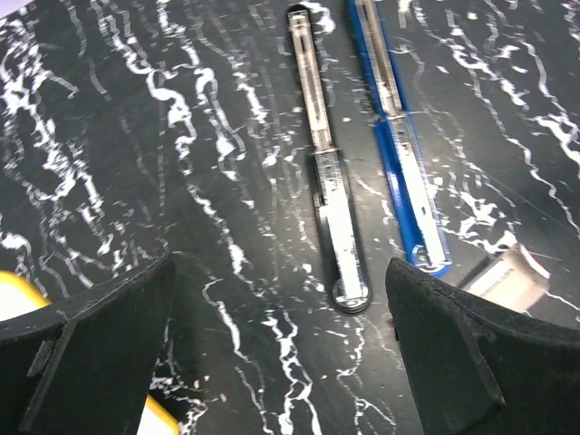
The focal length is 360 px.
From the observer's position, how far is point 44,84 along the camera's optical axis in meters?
0.380

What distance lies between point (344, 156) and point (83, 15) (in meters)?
0.322

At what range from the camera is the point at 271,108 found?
1.153 feet

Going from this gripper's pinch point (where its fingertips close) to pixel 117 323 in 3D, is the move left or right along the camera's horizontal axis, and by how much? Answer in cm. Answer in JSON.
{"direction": "left", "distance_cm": 4.4}

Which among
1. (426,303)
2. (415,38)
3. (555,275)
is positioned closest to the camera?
(426,303)

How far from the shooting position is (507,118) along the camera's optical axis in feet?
1.074

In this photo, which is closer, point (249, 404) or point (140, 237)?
point (249, 404)

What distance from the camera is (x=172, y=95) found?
364 millimetres

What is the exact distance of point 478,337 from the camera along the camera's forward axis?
3.04 inches

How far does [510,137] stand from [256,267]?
26.6 cm

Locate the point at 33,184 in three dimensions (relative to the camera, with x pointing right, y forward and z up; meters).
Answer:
(-0.265, 0.373, 0.037)

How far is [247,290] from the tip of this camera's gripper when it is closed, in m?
0.201

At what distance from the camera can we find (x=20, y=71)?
384 mm

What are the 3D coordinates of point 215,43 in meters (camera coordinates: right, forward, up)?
(-0.070, 0.363, 0.180)

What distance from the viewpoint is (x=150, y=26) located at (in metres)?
0.372

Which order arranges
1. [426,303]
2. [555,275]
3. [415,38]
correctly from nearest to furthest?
[426,303], [555,275], [415,38]

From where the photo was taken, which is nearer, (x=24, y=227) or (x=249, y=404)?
(x=249, y=404)

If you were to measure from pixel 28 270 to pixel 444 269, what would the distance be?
16.28 inches

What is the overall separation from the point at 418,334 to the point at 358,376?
241 millimetres

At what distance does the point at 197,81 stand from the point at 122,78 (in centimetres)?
8.2

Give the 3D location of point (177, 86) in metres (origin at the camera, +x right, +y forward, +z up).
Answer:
(-0.109, 0.364, 0.137)

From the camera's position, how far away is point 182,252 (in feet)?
1.150

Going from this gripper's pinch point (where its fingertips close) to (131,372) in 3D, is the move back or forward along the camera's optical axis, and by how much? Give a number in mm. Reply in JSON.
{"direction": "back", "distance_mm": 42}

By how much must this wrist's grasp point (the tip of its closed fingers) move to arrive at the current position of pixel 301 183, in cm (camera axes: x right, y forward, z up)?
(1.9, 19.4, 5.4)

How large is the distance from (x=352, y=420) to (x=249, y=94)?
325 millimetres

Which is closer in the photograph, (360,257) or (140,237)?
(360,257)

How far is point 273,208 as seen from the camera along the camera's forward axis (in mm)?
344
